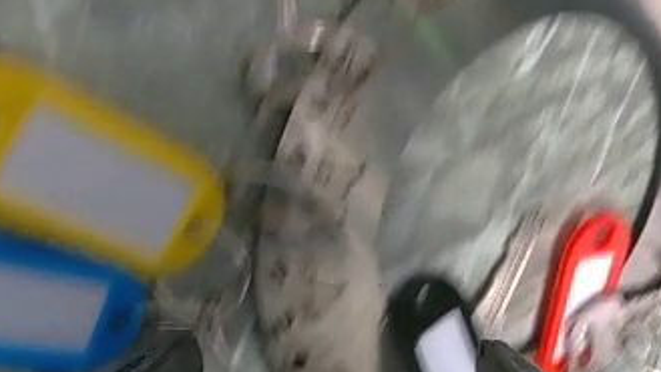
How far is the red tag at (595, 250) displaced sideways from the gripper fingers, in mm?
64 right

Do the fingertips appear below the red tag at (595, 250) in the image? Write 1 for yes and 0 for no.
1

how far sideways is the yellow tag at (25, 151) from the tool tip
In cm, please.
4.5 left

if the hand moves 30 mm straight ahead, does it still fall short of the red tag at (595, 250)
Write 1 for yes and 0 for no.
1

